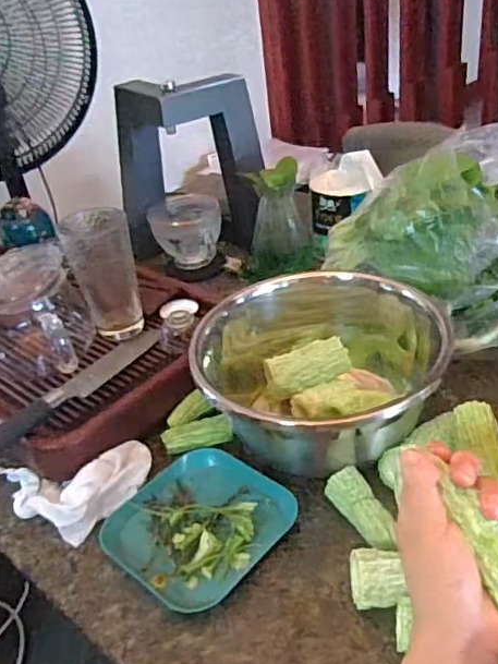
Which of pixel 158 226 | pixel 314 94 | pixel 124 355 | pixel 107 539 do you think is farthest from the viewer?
pixel 314 94

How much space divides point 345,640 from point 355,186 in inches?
24.52

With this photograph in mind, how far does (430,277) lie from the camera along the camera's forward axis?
2.288ft

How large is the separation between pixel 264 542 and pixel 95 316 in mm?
337

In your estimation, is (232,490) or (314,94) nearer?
(232,490)

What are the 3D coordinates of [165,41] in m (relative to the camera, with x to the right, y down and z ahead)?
(-0.226, -0.800, 1.734)

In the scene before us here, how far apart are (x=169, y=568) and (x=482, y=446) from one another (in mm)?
290

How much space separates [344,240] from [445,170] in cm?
16.1

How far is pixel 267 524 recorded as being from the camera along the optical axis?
0.560 meters

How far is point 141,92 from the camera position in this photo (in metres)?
0.918

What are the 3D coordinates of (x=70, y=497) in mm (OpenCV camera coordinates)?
(-163, 154, 588)

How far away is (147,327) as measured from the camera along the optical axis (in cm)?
76.6

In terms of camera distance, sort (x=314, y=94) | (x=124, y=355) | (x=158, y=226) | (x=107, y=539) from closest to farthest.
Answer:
(x=107, y=539) < (x=124, y=355) < (x=158, y=226) < (x=314, y=94)

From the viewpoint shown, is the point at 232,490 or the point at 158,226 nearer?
the point at 232,490

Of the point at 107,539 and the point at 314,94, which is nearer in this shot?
the point at 107,539

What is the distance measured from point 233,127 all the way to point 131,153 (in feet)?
0.546

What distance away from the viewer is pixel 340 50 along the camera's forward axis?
186.2cm

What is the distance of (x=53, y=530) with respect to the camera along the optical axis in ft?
1.936

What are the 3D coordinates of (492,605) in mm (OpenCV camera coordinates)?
(145, 162, 355)

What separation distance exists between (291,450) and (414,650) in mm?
248

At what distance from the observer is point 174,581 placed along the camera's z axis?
528mm

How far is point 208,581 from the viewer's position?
52.2 centimetres

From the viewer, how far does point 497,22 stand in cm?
149.3
